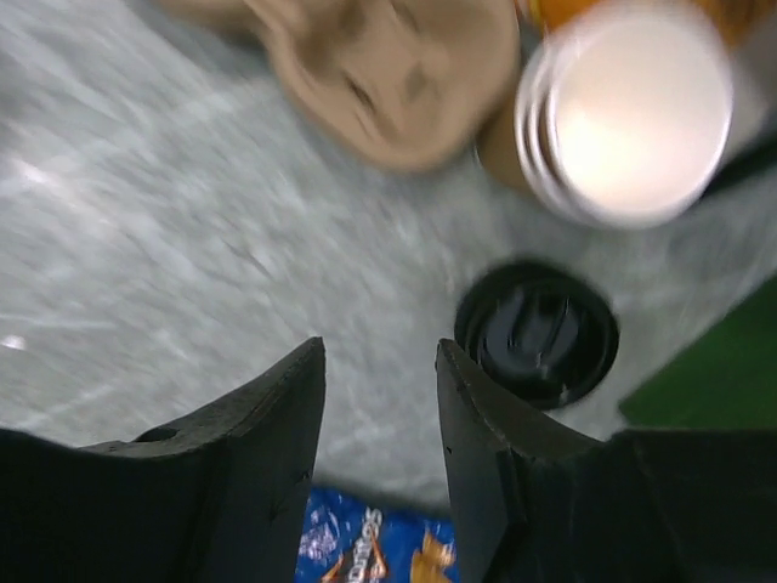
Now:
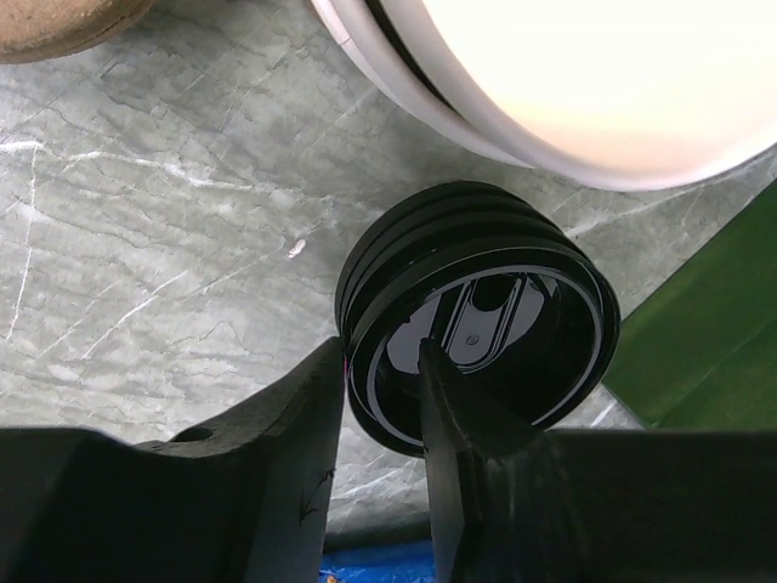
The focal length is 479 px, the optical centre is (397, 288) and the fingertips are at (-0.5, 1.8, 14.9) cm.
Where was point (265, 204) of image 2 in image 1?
[437, 258]
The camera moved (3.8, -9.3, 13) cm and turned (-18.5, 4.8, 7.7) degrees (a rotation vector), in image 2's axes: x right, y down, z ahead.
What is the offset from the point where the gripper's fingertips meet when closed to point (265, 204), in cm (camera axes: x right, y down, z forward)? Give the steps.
In image 1: (437, 258)
Lens distortion: small
Without the rotation = (437, 258) rotated by (18.5, -4.8, -7.7) degrees = (382, 92)
Parallax in x = 382 − 265 = 117 px
Pixels from centre = 382 − 397 = -15 px
Depth = (focal length × move right − pixels from centre × move ahead) ÷ parallax = (479 × 3.8 − (-15) × 13) ÷ 117 = (1820.2 − (-195)) ÷ 117 = 2015.2 ÷ 117 = 17.2 cm
Right of the camera = (x − centre x) × depth ÷ focal length = (265 − 397) × 17.2 ÷ 479 = -4.7 cm
Down from the camera = (y − centre y) × depth ÷ focal length = (204 − 288) × 17.2 ÷ 479 = -3.0 cm
From the fingertips = (right, down, depth) − fingertips = (-4.7, -3.0, 17.2) − (-0.5, 1.8, 14.9) = (-4.2, -4.8, 2.3) cm
Would closing now pinch that exact spot? no
